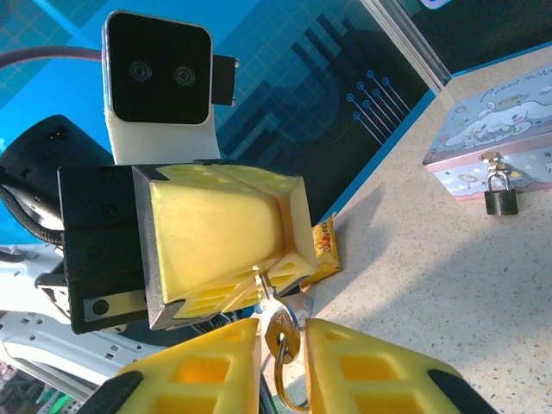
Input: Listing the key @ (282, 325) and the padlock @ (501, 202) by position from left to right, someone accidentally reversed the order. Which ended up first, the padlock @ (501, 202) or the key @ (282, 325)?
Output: The padlock.
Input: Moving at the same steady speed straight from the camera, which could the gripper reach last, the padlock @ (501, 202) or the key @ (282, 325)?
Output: The padlock.
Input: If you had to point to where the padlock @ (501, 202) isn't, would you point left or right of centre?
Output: Left.
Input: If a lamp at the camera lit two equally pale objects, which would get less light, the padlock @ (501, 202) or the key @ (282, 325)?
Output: The padlock.
